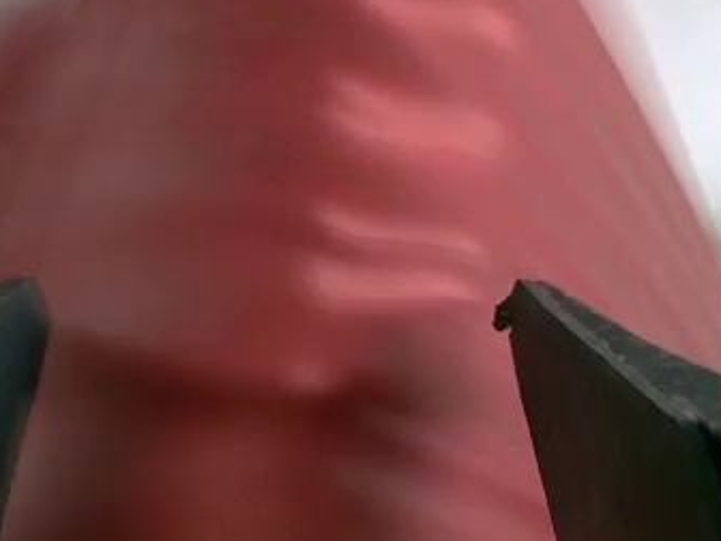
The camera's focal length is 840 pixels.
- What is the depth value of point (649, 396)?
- The depth is 9.5 cm.
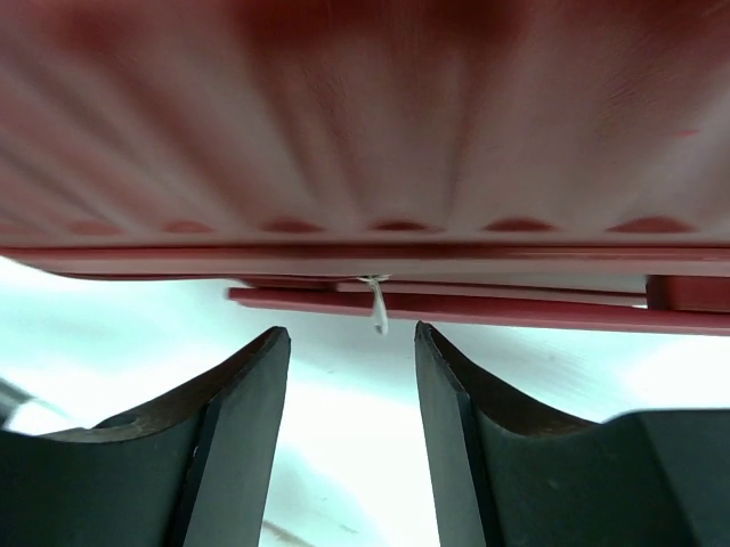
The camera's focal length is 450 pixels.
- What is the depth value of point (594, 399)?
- The depth is 24.9 cm.
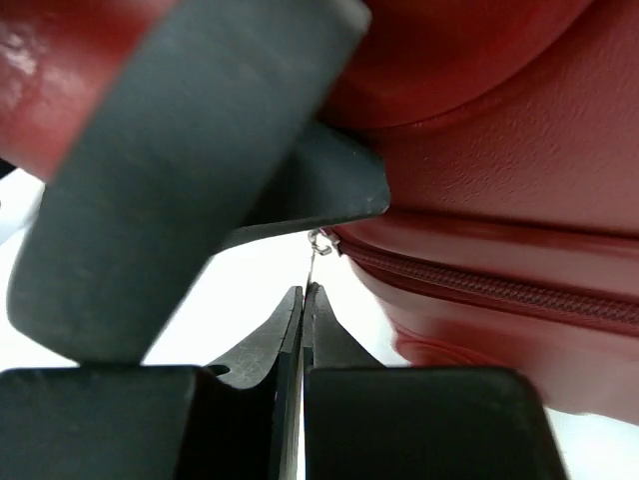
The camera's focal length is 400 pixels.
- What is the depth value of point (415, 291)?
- The depth is 13.6 cm.
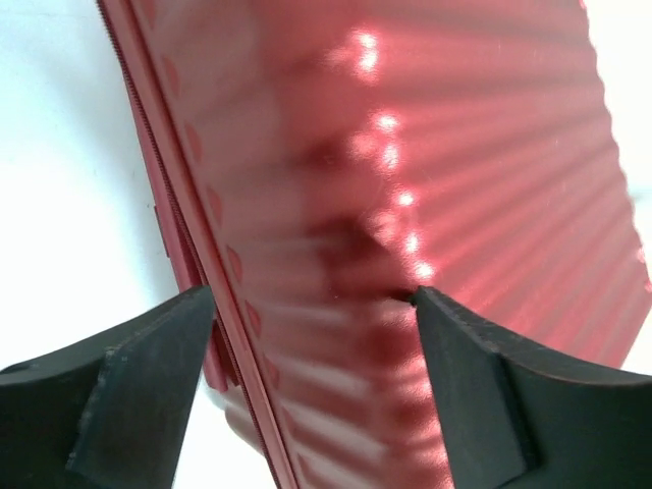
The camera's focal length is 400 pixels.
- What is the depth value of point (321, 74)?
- The depth is 14.5 cm.
